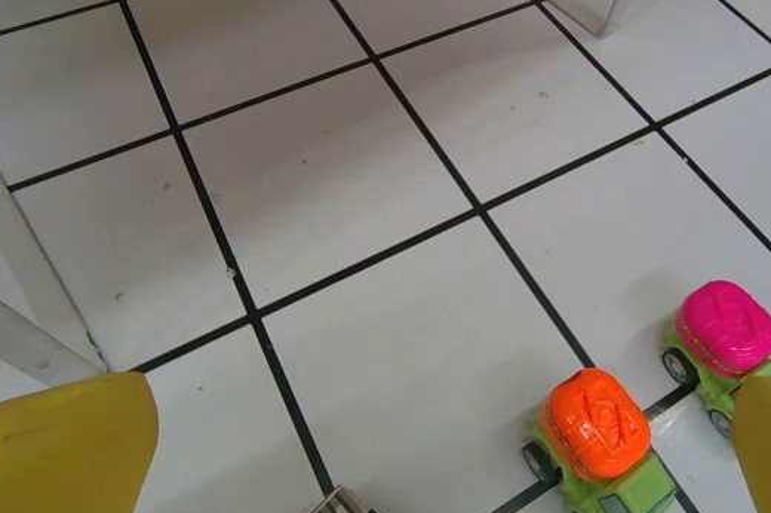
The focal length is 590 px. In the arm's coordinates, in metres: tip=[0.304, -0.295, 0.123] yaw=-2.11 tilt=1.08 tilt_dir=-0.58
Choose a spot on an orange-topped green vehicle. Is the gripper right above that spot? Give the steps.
Orange-topped green vehicle: at (589, 447)
Spot straight below the gripper: (414, 502)
Gap right in the image: about 0.049 m
Gap up in the image: about 0.010 m
Image right, in the arm's axes = (cos(yaw), sin(yaw)) = (cos(-2.11), sin(-2.11)) = (-0.513, -0.858)
Image up, in the arm's axes = (-sin(yaw), cos(yaw)) = (0.858, -0.513)
Move = gap right * image right + gap up * image up = 0.049 * (-0.513, -0.858) + 0.010 * (0.858, -0.513) = (-0.017, -0.047) m
Goal = tip + move = (0.304, -0.295) + (-0.017, -0.047) = (0.287, -0.342) m
Distance to move = sqrt((-0.017)^2 + (-0.047)^2) = 0.050 m
Lined up (within 0.02 m)? 0.050 >= 0.02, so no
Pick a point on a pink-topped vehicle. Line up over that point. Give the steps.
Pink-topped vehicle: at (724, 338)
Spot straight below the gripper: (414, 502)
Gap right in the image: about 0.098 m
Gap up in the image: about 0.044 m
Image right, in the arm's axes = (cos(yaw), sin(yaw)) = (cos(-2.11), sin(-2.11)) = (-0.513, -0.858)
Image up, in the arm's axes = (-sin(yaw), cos(yaw)) = (0.858, -0.513)
Move = gap right * image right + gap up * image up = 0.098 * (-0.513, -0.858) + 0.044 * (0.858, -0.513) = (-0.013, -0.107) m
Goal = tip + move = (0.304, -0.295) + (-0.013, -0.107) = (0.291, -0.402) m
Distance to move = sqrt((-0.013)^2 + (-0.107)^2) = 0.108 m
Lined up before the move (within 0.02 m)? 0.108 >= 0.02, so no
